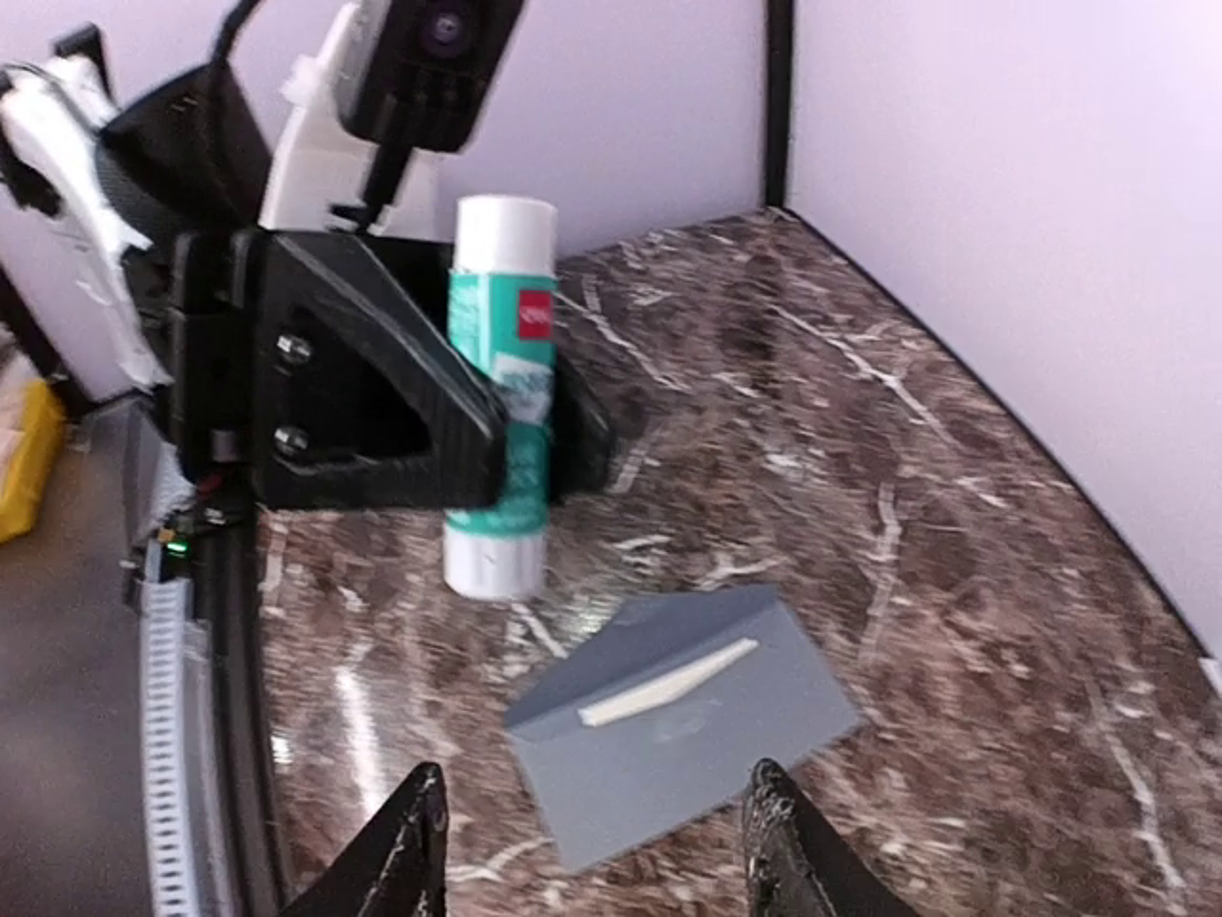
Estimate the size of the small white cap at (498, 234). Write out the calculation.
Physical size ≈ 1.8 cm
Opposite edges: (457, 232), (555, 237)
Size in the image = √((555 − 457)² + (237 − 232)²) = 98 px
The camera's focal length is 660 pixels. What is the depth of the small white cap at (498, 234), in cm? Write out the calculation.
Depth = focal length × physical size / size in the image = 660 × 1.8 / 98 = 12.1 cm
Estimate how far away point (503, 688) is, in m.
0.441
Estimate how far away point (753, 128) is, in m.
0.808
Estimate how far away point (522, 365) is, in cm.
11.6
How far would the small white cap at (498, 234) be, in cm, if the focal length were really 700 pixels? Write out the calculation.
Depth = focal length × physical size / size in the image = 700 × 1.8 / 98 = 12.9 cm
